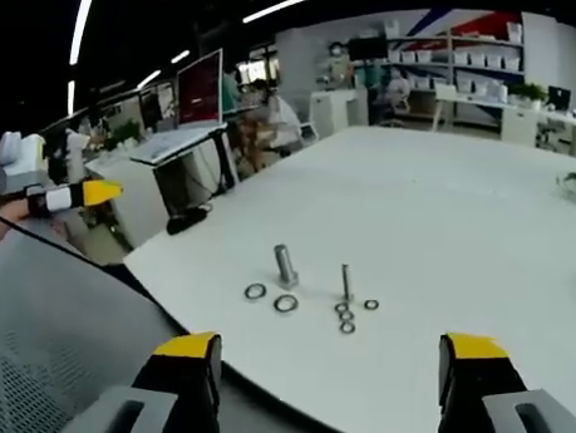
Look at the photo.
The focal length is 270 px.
pixel x=426, y=139 to the large white rectangular tabletop at x=451, y=245 dist: 72.3 cm
the thinner upright threaded stud at x=345, y=283 to pixel x=358, y=30 dist: 640.9 cm
pixel x=256, y=197 to pixel x=426, y=321 dist: 53.2 cm
pixel x=216, y=106 to pixel x=477, y=257 dist: 79.9 cm
sensor-to-thinner upright threaded stud at x=345, y=283 distance: 32.8 cm
which nearer pixel x=426, y=321 or the large white rectangular tabletop at x=451, y=245: pixel x=426, y=321
camera-to-pixel x=256, y=197 distance: 70.9 cm
estimated depth of pixel x=477, y=257: 34.1 cm
